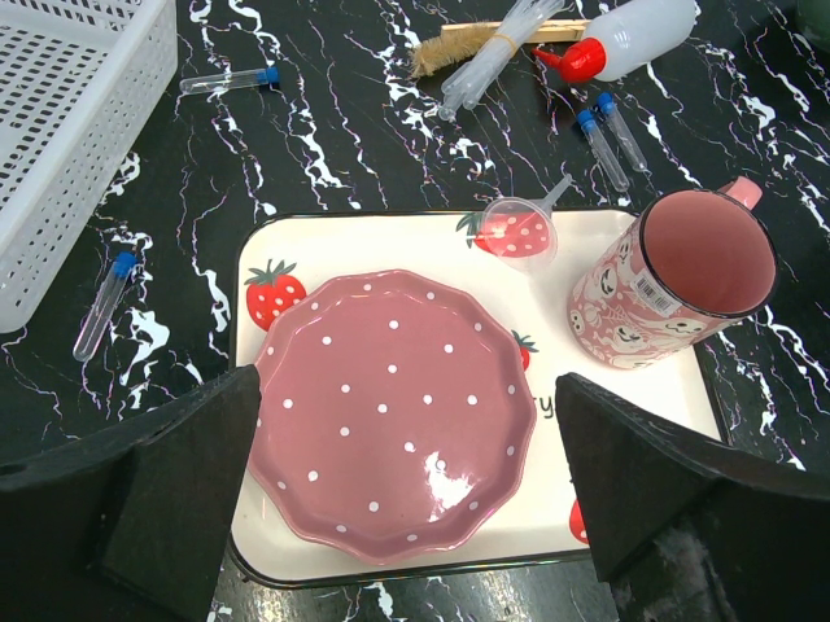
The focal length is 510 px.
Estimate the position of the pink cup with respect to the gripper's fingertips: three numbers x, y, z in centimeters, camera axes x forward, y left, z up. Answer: 18.1, -18.2, 4.8
